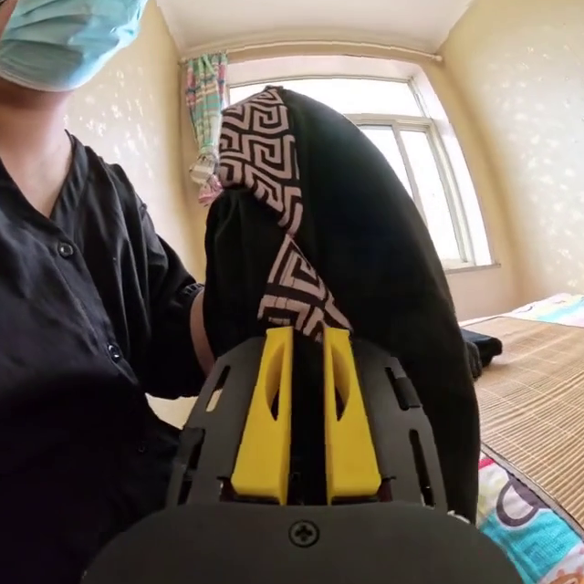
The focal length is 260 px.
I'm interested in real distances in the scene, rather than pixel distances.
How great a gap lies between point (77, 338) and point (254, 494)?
171 mm

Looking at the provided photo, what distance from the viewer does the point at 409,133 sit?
1908mm

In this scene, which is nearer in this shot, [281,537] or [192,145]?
[281,537]

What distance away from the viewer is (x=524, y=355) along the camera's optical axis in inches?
20.29

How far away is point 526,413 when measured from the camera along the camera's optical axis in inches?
11.07

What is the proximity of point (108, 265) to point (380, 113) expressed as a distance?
7.987 feet

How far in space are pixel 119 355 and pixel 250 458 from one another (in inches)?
7.15

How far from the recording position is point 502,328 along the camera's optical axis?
824 mm

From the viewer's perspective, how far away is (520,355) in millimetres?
528

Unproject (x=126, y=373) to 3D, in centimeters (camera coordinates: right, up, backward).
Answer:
(-13.7, -6.1, -17.7)

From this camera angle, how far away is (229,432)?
0.067 m

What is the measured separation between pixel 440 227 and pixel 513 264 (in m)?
0.666

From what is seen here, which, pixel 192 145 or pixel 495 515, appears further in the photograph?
pixel 192 145

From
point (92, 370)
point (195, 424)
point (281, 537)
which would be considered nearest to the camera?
point (281, 537)

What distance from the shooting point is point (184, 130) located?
1.563 metres

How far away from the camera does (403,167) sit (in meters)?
1.868

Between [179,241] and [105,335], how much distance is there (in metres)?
1.298

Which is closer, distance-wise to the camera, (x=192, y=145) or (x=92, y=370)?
(x=92, y=370)

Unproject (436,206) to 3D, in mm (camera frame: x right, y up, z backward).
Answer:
(1160, 737, -1868)

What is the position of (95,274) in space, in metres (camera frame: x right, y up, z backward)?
(-0.179, 0.023, -0.197)

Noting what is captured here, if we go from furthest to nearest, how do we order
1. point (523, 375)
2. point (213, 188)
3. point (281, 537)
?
1. point (213, 188)
2. point (523, 375)
3. point (281, 537)

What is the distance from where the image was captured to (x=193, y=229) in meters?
1.541

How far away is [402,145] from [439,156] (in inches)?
13.60
